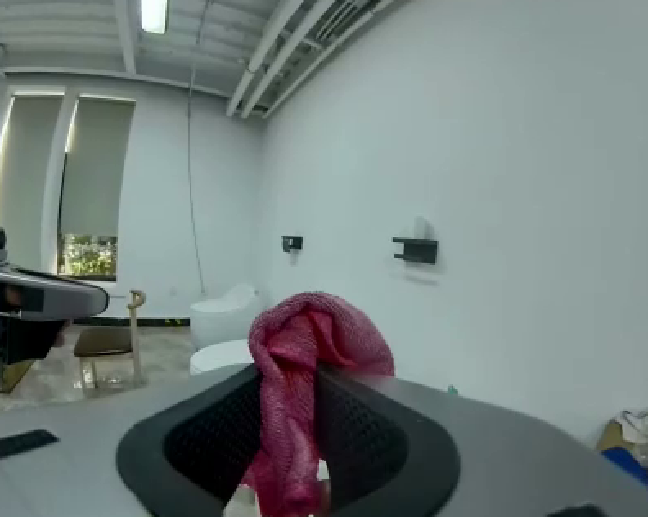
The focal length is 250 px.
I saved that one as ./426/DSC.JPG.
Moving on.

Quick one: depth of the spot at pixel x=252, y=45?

I'd estimate 5.9 ft.

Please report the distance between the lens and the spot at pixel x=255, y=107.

Somewhere near 8.4 ft.

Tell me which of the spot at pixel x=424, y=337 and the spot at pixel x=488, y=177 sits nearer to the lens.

Pretty sure it's the spot at pixel x=488, y=177.

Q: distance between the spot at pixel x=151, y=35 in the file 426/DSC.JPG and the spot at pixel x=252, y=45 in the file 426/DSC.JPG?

Straight line: 3.2 ft.

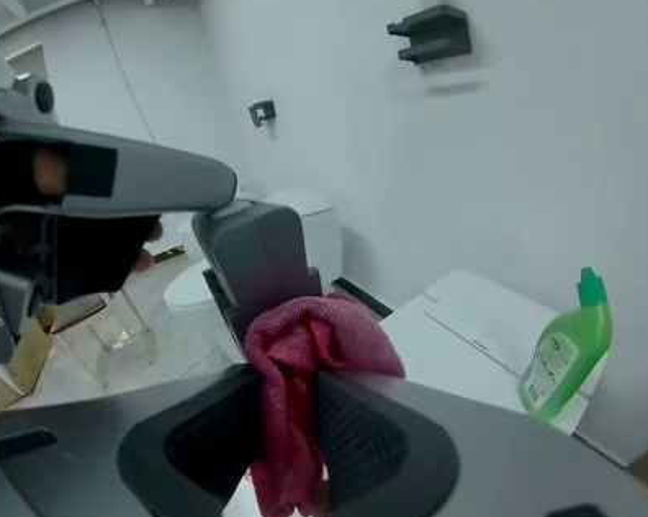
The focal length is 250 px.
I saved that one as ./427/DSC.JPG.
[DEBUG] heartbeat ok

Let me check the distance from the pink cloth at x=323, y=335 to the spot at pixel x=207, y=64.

Roughly 8.9 ft.

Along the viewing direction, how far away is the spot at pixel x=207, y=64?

Maybe 5.8 ft.

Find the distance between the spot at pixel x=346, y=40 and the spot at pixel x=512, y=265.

roughly 2.8 ft

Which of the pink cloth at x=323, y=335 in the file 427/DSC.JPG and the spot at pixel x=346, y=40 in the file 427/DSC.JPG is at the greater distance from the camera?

The spot at pixel x=346, y=40 in the file 427/DSC.JPG sits farther back.

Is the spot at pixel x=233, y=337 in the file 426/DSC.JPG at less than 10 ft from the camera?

Yes.

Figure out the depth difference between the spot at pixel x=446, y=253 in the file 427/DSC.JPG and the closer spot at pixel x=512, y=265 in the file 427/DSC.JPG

The spot at pixel x=446, y=253 in the file 427/DSC.JPG is 0.6 ft farther back.

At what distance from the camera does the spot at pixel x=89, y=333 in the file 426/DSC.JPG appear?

Its depth is about 3.6 ft.

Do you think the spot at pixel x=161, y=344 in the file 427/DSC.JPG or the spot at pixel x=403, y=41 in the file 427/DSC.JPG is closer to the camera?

The spot at pixel x=403, y=41 in the file 427/DSC.JPG is nearer the lens.

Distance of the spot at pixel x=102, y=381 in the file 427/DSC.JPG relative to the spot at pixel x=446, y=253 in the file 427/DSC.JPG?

The distance is about 5.6 ft.

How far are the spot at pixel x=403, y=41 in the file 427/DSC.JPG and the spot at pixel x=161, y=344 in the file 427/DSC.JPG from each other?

I get 5.6 ft.

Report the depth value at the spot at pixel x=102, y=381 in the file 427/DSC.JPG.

I'd say 3.1 ft.

